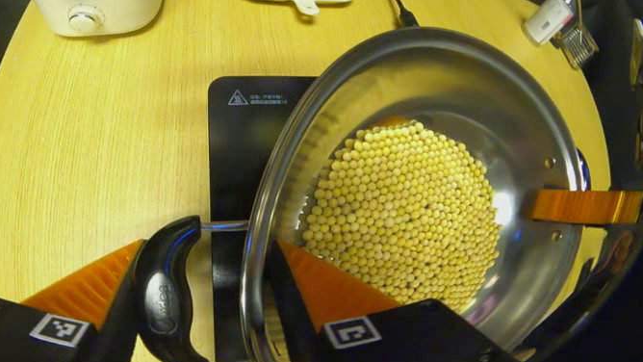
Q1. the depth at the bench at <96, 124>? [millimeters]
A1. 201

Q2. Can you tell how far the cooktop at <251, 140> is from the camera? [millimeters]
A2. 193

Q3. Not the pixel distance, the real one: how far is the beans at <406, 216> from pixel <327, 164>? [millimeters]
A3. 72

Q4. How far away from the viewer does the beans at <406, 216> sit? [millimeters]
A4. 211

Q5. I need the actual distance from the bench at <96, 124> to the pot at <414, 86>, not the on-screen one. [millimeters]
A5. 250

